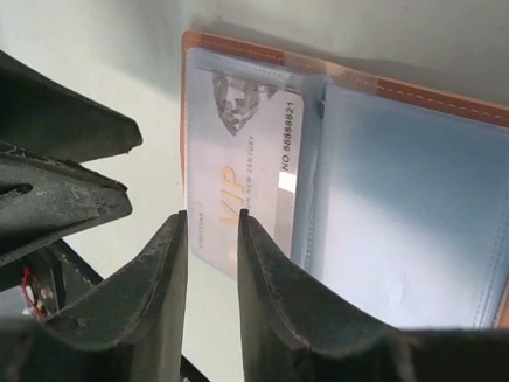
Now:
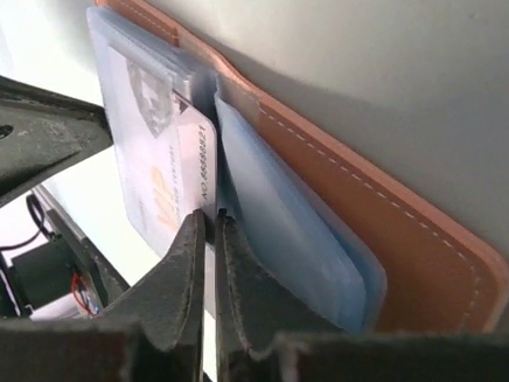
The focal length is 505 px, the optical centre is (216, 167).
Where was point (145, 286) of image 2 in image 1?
on the gripper
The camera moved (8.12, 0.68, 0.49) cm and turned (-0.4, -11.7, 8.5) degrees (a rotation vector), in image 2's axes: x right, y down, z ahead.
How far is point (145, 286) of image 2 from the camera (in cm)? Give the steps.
Match in image 1: it moves with the camera, so can't triangulate
Depth ≈ 9.1 cm
